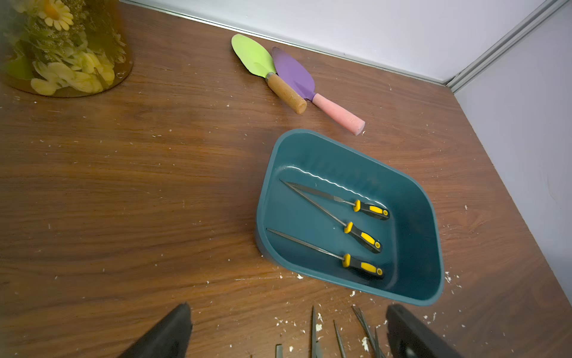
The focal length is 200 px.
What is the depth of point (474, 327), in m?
0.329
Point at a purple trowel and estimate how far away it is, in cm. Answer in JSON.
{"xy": [293, 72], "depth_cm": 38.0}
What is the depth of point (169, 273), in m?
0.208
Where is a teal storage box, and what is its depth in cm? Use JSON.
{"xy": [310, 160], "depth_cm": 30.3}
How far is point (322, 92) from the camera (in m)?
0.405
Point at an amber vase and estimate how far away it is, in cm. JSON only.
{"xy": [64, 49], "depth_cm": 19.8}
